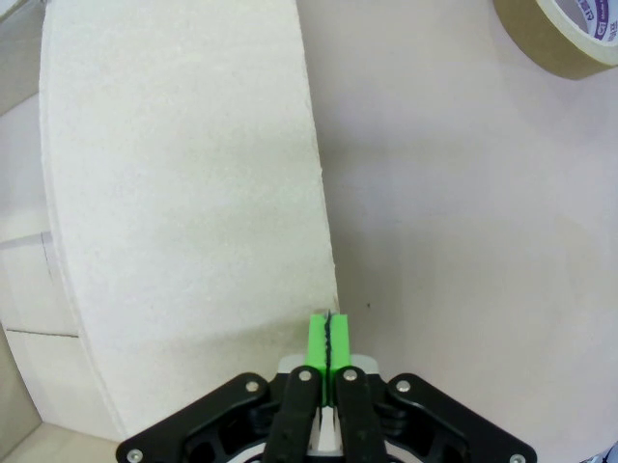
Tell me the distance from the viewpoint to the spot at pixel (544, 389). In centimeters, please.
22.6 cm.
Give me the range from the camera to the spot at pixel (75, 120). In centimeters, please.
11.6 cm.
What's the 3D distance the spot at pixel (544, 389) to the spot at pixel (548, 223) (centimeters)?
14.4 cm.
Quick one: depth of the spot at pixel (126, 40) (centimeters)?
11.1 cm.
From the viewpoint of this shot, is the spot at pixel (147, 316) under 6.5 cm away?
No.
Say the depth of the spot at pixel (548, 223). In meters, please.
0.204 m.
